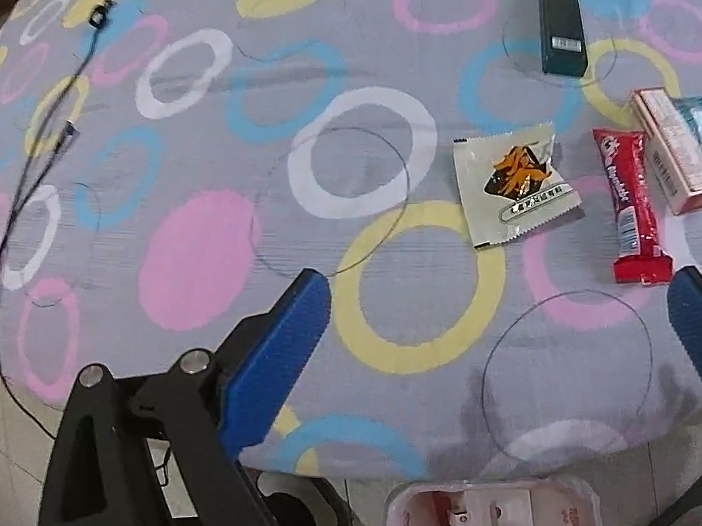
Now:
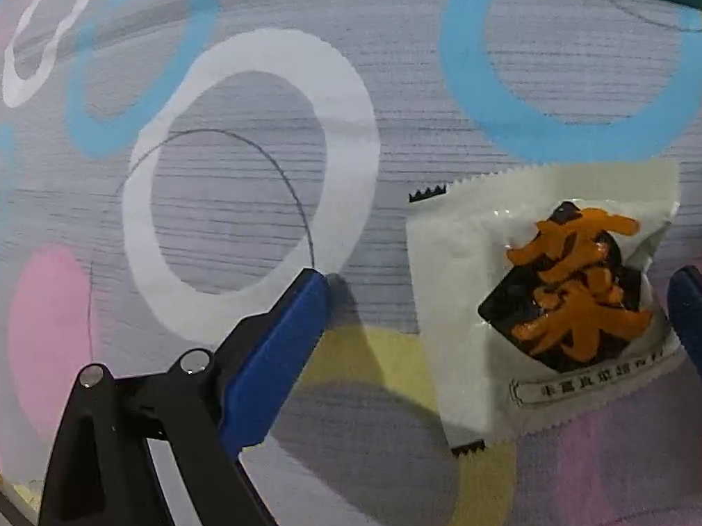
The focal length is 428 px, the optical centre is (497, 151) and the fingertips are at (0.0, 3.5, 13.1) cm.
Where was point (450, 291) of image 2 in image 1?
[471, 179]
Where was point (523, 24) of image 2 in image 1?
[494, 87]
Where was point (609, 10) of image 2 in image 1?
[532, 80]
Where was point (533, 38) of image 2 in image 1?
[498, 92]
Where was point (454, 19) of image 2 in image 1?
[463, 86]
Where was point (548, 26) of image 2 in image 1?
[505, 87]
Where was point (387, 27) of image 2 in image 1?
[433, 88]
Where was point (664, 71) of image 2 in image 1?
[558, 103]
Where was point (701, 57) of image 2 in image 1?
[577, 97]
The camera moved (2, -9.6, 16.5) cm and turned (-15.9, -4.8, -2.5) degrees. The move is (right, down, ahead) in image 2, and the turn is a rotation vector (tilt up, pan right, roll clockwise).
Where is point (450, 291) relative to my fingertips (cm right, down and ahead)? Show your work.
In image 1: (471, 179)
Lens distortion: small
With the camera's turn undone = (471, 179) rotated by (15.9, 4.8, 2.5) degrees = (508, 58)
Shift in y = 58 - 291 = -233 px
Pixels from centre = 58 - 151 = -93 px
Depth = (focal length × move down - pixels from centre × move ahead) / shift = (428 × (-9.6) - (-93) × 16.5) / (-233) = (-4108.8 - (-1534.5)) / (-233) = -2574.3 / (-233) = 11.0 cm
Right of the camera ≈ -1.3 cm
Down from the camera ≈ 3.8 cm
From the fingertips = (right, down, depth) - fingertips = (-1.3, 3.8, 11.0) - (0.0, 3.5, 13.1) = (-1.3, 0.3, -2.1) cm
Would closing now pinch that exact spot? yes
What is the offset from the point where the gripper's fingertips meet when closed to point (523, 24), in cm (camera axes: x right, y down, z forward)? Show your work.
In image 1: (494, 87)
Lens distortion: small
With the camera's turn undone = (494, 87) rotated by (15.9, 4.8, 2.5) degrees = (537, -43)
Shift in y = -43 - 24 = -67 px
Pixels from centre = -43 - 151 = -194 px
Depth = (focal length × move down - pixels from centre × move ahead) / shift = (428 × (-9.6) - (-194) × 16.5) / (-67) = (-4108.8 - (-3201)) / (-67) = -907.8 / (-67) = 13.5 cm
Right of the camera ≈ 0.8 cm
Down from the camera ≈ -4.2 cm
From the fingertips = (right, down, depth) - fingertips = (0.8, -4.2, 13.5) - (0.0, 3.5, 13.1) = (0.8, -7.7, 0.4) cm
Would closing now pinch that exact spot? no
